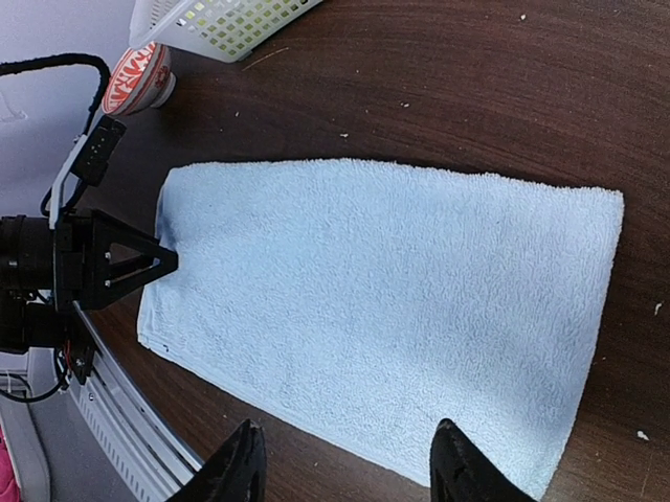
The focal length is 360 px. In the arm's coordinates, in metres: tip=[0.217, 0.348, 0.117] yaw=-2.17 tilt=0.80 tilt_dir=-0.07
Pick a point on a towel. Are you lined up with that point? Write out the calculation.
Towel: pixel (369, 300)
Going straight down, the gripper lands at: (433, 388)
Offset right in the picture ≈ -0.036 m
Offset up in the picture ≈ 0.052 m
Picture right, in the arm's axes = (cos(yaw), sin(yaw)) = (cos(-2.17), sin(-2.17)) = (-0.564, -0.826)
Picture up, in the arm's axes = (-sin(yaw), cos(yaw)) = (0.826, -0.564)
Move = offset right × picture right + offset up × picture up = -0.036 × (-0.564, -0.826) + 0.052 × (0.826, -0.564) = (0.063, 0.000) m
New position = tip + move = (0.217, 0.348) + (0.063, 0.000) = (0.280, 0.348) m
Length of the move = √(0.063² + 0.000²) = 0.063 m
Lined up (within 0.02 m)? 0.063 ≥ 0.02, so no
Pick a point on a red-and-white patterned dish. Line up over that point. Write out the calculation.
Red-and-white patterned dish: pixel (142, 81)
Going straight down, the gripper lands at: (433, 388)
Offset right in the picture ≈ -0.256 m
Offset up in the picture ≈ 0.286 m
Picture right, in the arm's axes = (cos(yaw), sin(yaw)) = (cos(-2.17), sin(-2.17)) = (-0.564, -0.826)
Picture up, in the arm's axes = (-sin(yaw), cos(yaw)) = (0.826, -0.564)
Move = offset right × picture right + offset up × picture up = -0.256 × (-0.564, -0.826) + 0.286 × (0.826, -0.564) = (0.381, 0.050) m
New position = tip + move = (0.217, 0.348) + (0.381, 0.050) = (0.598, 0.398) m
Length of the move = √(0.381² + 0.050²) = 0.384 m
Lined up before moving (within 0.02 m)? 0.384 ≥ 0.02, so no
